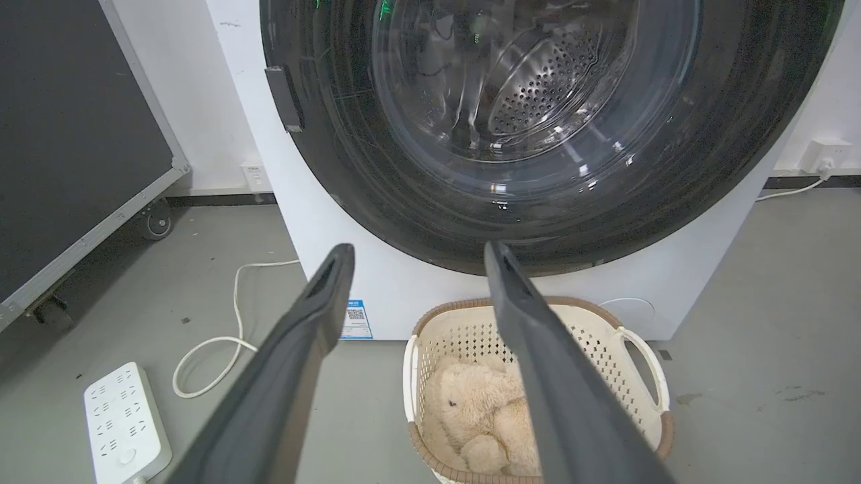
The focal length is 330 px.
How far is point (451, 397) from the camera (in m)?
0.432
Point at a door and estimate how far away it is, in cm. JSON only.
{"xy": [350, 169], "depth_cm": 36.4}
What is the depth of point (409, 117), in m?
0.377
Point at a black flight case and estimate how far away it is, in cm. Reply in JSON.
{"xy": [66, 134], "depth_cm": 68.7}
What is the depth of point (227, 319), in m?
0.720
